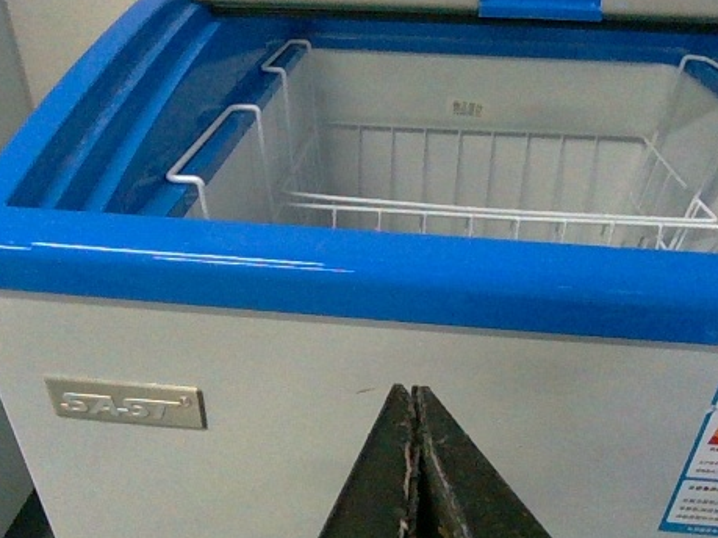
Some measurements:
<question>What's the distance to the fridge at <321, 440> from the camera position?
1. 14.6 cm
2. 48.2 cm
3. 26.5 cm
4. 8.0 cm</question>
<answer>3</answer>
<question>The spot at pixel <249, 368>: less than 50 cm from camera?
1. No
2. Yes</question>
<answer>2</answer>
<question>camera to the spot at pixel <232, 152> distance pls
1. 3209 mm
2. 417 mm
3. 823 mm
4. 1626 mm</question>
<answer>2</answer>
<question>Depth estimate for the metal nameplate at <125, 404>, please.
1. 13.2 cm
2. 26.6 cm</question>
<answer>2</answer>
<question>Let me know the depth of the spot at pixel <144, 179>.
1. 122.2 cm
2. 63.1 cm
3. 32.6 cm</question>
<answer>3</answer>
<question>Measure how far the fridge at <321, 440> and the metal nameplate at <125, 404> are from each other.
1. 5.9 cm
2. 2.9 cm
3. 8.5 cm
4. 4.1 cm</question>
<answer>3</answer>
